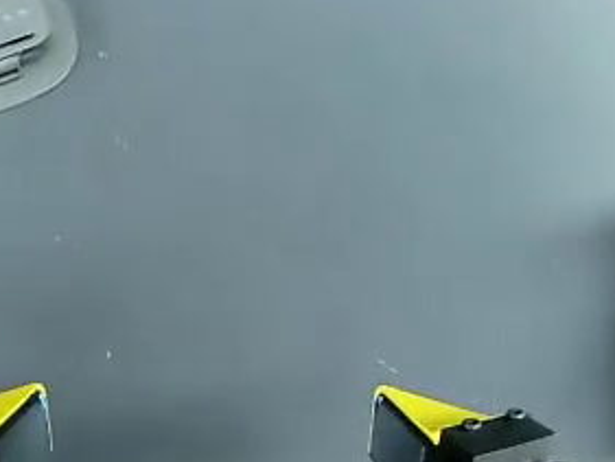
more remote of the point at (486, 33) and the point at (403, 351) - The point at (486, 33)
the point at (12, 447) / the point at (486, 33) distance - 0.330 m
line length the point at (519, 272) to the point at (29, 226) - 0.231 m
z offset the point at (517, 401) from the point at (12, 447) - 0.128 m
the point at (318, 213) to the point at (403, 351) dist - 0.070 m
camera range to the point at (318, 213) - 0.199 m
more remote of the point at (519, 272) and the point at (29, 226) - The point at (519, 272)
